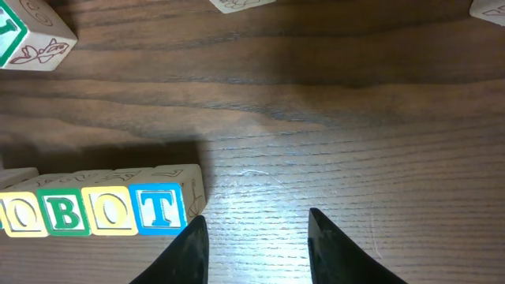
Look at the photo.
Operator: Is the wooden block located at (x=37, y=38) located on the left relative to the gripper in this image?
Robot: yes
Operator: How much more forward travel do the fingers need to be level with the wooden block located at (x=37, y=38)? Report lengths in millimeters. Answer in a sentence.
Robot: Along where the gripper points, the separation between its tips and the wooden block located at (x=37, y=38) is 68 mm.
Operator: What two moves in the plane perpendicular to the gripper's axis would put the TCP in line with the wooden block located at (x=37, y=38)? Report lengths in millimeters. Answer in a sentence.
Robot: The sideways and vertical offset from the gripper's axis to the wooden block located at (x=37, y=38) is 109 mm left and 65 mm up.
